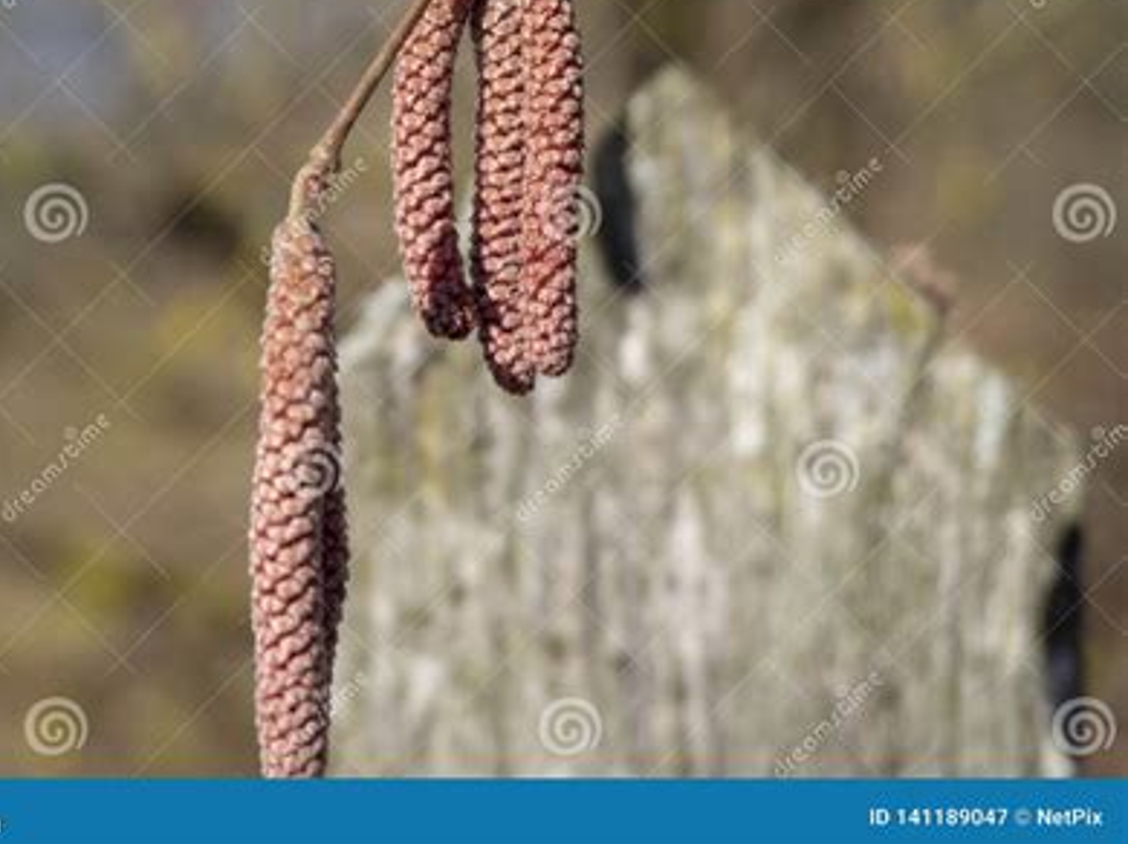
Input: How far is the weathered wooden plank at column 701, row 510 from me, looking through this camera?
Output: Roughly 45.0cm.
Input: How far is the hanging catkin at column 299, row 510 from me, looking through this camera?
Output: Roughly 30.0cm.
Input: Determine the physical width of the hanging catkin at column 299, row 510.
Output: Roughly 0.8cm.
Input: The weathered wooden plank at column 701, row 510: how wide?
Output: Roughly 9.6cm.
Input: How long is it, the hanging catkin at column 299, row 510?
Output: Roughly 4.9cm.
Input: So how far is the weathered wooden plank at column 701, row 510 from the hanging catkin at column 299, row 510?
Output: Roughly 15.8cm.
